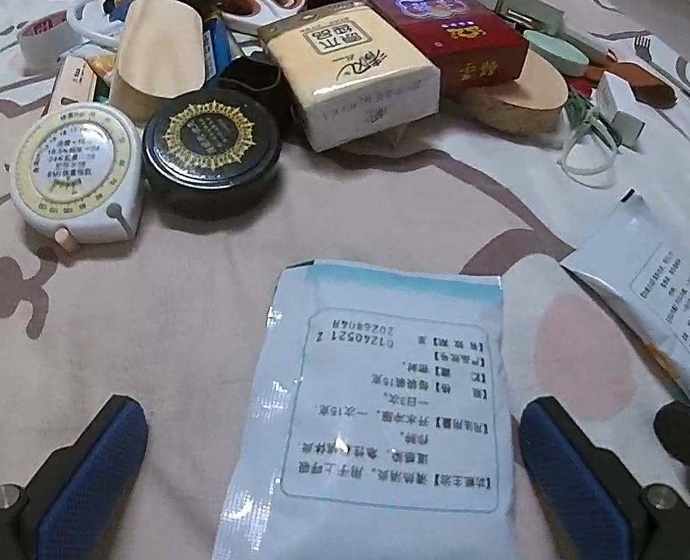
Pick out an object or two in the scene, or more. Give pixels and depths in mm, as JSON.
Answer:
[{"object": "tissue pack", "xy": [353, 70], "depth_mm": 150}, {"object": "round white tape measure", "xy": [80, 172], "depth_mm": 129}]

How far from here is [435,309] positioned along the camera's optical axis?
4.76 inches

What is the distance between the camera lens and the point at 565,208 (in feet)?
0.547

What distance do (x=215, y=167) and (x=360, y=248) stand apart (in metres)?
0.054

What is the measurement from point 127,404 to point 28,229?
91 mm

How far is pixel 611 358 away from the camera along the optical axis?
0.124 metres

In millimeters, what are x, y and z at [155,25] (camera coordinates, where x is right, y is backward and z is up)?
(-87, -170, 118)

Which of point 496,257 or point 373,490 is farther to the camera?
point 496,257

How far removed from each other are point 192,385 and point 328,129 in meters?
0.100

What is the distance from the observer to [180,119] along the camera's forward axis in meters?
0.141

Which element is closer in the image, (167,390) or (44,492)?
(44,492)

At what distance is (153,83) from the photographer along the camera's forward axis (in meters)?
0.153

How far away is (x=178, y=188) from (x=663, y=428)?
0.171 metres

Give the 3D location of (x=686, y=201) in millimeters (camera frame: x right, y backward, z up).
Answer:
(187, -190, 42)

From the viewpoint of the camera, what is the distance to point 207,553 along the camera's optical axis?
0.084 metres

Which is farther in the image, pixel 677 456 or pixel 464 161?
pixel 464 161

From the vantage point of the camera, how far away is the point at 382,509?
0.086 m

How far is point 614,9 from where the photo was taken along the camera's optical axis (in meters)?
0.391
